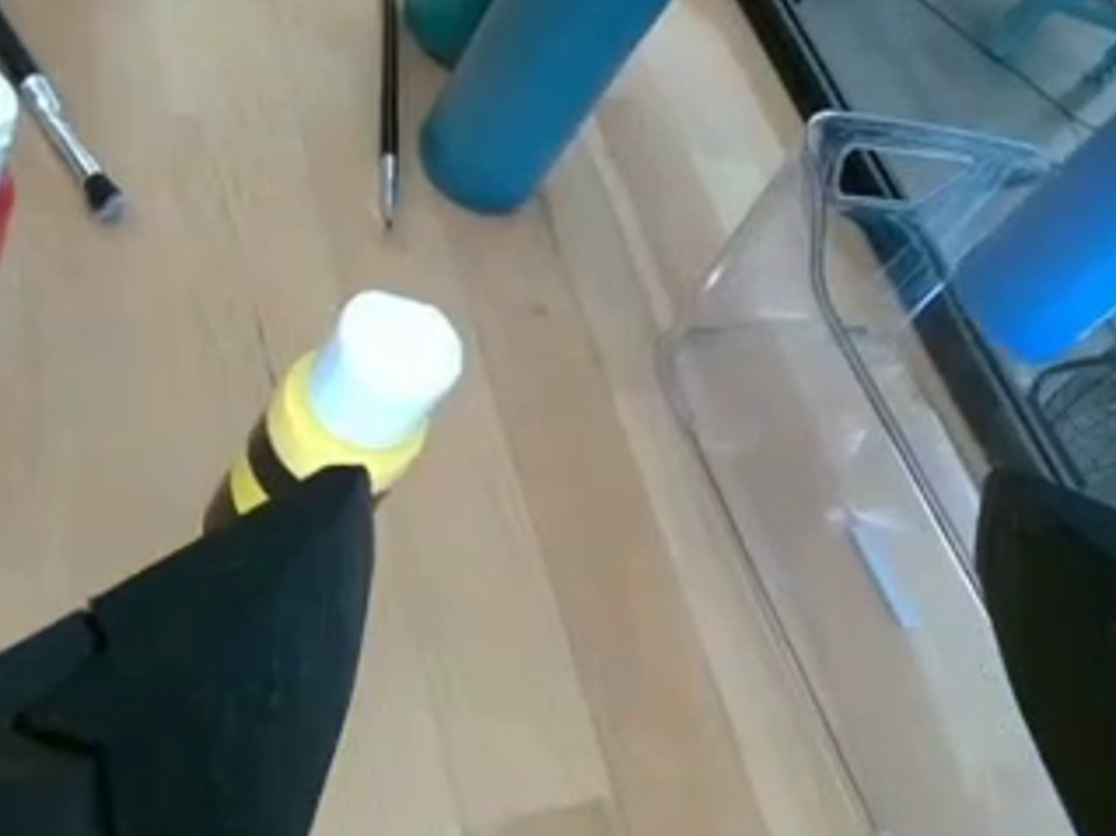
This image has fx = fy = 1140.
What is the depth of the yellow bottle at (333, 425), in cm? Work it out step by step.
Actual span ≈ 3.2 cm
Endpoints: (277, 393), (407, 468)
Span in pixels = √((407 − 277)² + (468 − 393)²) = 150 px
Distance from the camera = focal length × actual span / span in pixels = 1140 × 3.2 / 150 = 24.3 cm
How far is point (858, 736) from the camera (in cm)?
36.3
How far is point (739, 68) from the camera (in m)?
0.595
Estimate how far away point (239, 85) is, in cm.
39.9
